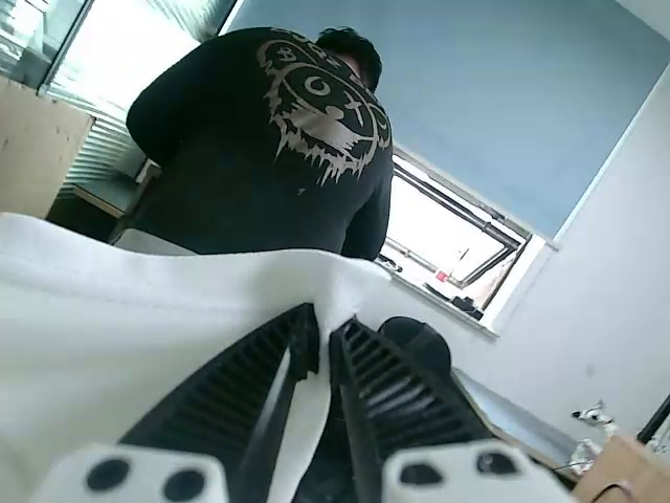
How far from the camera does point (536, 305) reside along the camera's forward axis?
8.059ft

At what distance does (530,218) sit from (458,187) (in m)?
0.390

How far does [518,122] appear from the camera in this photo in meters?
2.228

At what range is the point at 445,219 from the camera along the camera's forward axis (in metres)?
2.392

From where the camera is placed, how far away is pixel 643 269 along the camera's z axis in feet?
8.078

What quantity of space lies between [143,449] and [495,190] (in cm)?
235.6

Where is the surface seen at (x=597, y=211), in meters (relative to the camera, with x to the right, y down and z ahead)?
(1.261, -0.205, 2.385)

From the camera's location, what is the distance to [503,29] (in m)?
2.154

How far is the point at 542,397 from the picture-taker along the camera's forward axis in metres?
2.546

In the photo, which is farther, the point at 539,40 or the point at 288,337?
the point at 539,40

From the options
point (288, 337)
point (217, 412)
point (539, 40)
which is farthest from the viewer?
point (539, 40)

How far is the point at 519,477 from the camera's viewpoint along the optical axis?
7.2 cm

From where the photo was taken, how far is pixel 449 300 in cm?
243.6

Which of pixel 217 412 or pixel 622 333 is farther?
pixel 622 333

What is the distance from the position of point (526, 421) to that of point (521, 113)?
1373 mm

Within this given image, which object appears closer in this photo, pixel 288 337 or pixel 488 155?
pixel 288 337

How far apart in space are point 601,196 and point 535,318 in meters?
0.693

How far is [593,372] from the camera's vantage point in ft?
8.349

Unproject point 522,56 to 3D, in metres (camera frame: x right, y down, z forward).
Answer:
(0.810, -0.899, 2.179)

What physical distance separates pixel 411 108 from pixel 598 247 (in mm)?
1197

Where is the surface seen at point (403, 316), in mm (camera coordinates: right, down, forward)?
(279, 318, 2306)

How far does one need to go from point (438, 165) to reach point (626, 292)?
122.6 cm

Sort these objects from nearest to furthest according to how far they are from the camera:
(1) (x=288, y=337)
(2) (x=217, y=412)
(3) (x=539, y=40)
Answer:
(2) (x=217, y=412), (1) (x=288, y=337), (3) (x=539, y=40)
